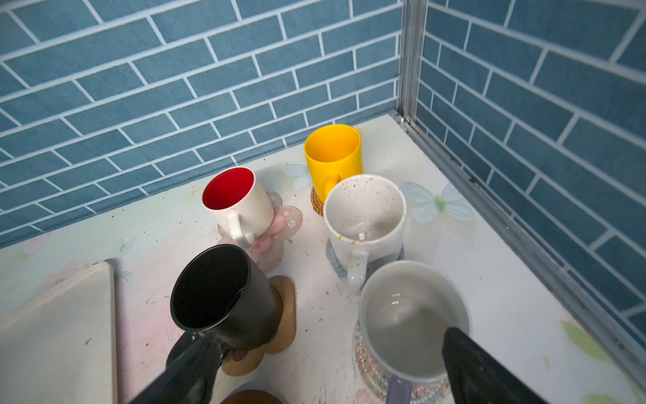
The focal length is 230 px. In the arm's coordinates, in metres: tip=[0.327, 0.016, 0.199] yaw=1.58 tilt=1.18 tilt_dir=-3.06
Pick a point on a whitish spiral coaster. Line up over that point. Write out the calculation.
Whitish spiral coaster: at (363, 360)
Spot straight below the gripper: (361, 387)
Gap right in the picture ≈ 0.005 m
Gap up in the picture ≈ 0.022 m
Picture right, in the arm's axes = (cos(yaw), sin(yaw)) = (cos(1.58), sin(1.58)) = (-0.009, 1.000)
Picture up, in the arm's axes = (-sin(yaw), cos(yaw)) = (-1.000, -0.009)
Move = gap right × picture right + gap up × picture up = 0.005 × (-0.009, 1.000) + 0.022 × (-1.000, -0.009) = (-0.022, 0.005) m
Target = tip + move = (0.327, 0.016) + (-0.022, 0.005) = (0.305, 0.021) m
Length of the move = √((-0.022)² + 0.005²) = 0.023 m
Lined up before the move (within 0.02 m)? 0.023 ≥ 0.02, so no
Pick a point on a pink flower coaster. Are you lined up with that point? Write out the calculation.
Pink flower coaster: at (279, 224)
Spot straight below the gripper: (361, 387)
Gap right in the picture ≈ -0.116 m
Gap up in the picture ≈ 0.209 m
Picture right, in the arm's axes = (cos(yaw), sin(yaw)) = (cos(1.58), sin(1.58)) = (-0.009, 1.000)
Picture up, in the arm's axes = (-sin(yaw), cos(yaw)) = (-1.000, -0.009)
Move = gap right × picture right + gap up × picture up = -0.116 × (-0.009, 1.000) + 0.209 × (-1.000, -0.009) = (-0.208, -0.118) m
Target = tip + move = (0.327, 0.016) + (-0.208, -0.118) = (0.119, -0.102) m
Length of the move = √((-0.208)² + (-0.118)²) = 0.239 m
Lined up (within 0.02 m)? 0.239 ≥ 0.02, so no
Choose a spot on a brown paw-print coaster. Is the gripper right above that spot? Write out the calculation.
Brown paw-print coaster: at (286, 316)
Spot straight below the gripper: (361, 387)
Gap right in the picture ≈ -0.086 m
Gap up in the picture ≈ 0.068 m
Picture right, in the arm's axes = (cos(yaw), sin(yaw)) = (cos(1.58), sin(1.58)) = (-0.009, 1.000)
Picture up, in the arm's axes = (-sin(yaw), cos(yaw)) = (-1.000, -0.009)
Move = gap right × picture right + gap up × picture up = -0.086 × (-0.009, 1.000) + 0.068 × (-1.000, -0.009) = (-0.067, -0.087) m
Target = tip + move = (0.327, 0.016) + (-0.067, -0.087) = (0.260, -0.071) m
Length of the move = √((-0.067)² + (-0.087)²) = 0.110 m
Lined up (within 0.02 m)? 0.110 ≥ 0.02, so no
